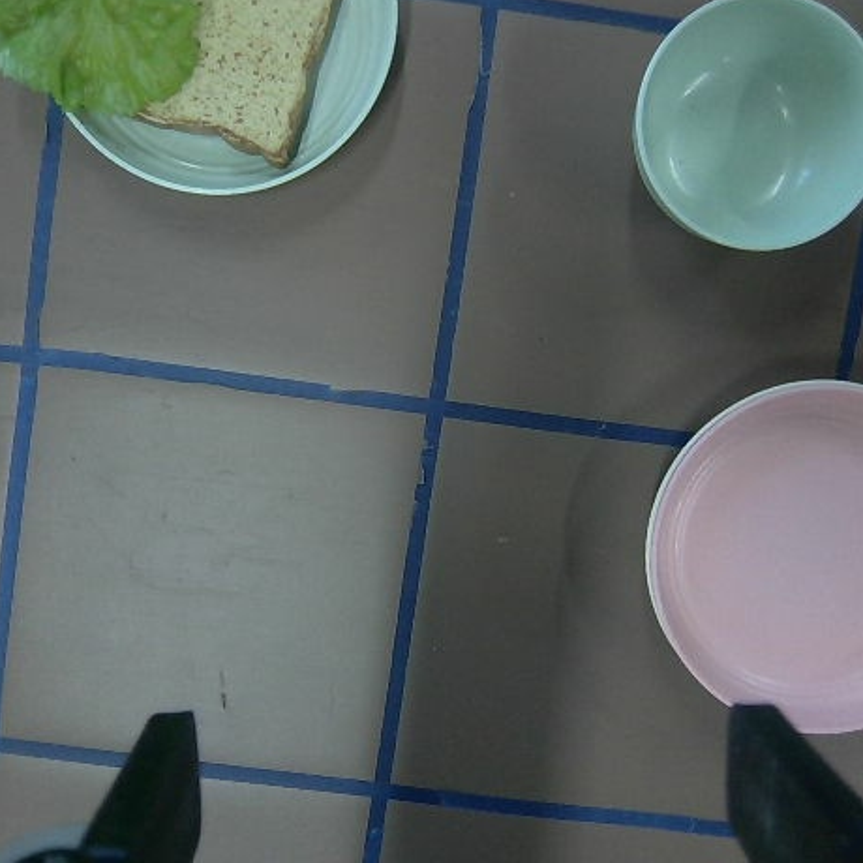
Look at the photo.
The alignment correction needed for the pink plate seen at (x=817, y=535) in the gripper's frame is 247 millimetres right and 54 millimetres down.
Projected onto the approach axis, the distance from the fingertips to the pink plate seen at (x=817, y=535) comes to 362 millimetres.
